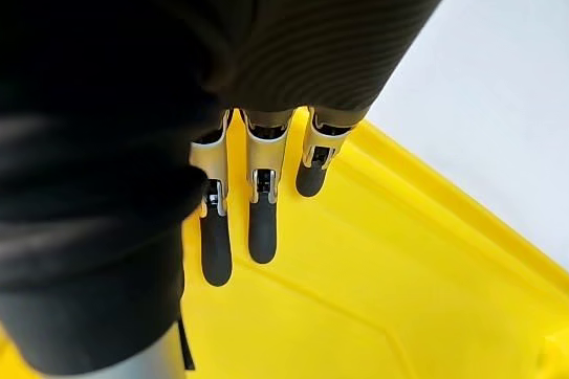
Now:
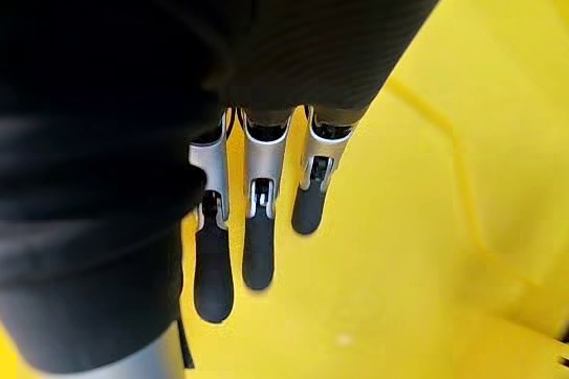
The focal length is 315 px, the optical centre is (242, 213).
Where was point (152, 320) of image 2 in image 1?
on the gripper
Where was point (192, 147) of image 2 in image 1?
on the gripper
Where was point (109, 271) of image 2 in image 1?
on the gripper
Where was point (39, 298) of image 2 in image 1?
on the gripper
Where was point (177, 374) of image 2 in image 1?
on the gripper
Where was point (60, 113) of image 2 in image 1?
on the gripper
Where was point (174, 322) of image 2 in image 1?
on the gripper
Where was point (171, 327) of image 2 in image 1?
on the gripper
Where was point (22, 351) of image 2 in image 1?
on the gripper
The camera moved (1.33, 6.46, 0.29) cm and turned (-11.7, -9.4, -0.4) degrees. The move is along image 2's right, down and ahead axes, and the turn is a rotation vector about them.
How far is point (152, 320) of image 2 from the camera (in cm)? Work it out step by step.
Same point in image 1: it moves with the camera, so can't triangulate
Depth ≈ 6.1 cm
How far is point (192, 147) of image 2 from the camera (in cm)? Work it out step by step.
Same point in image 1: it moves with the camera, so can't triangulate
Depth ≈ 11.0 cm
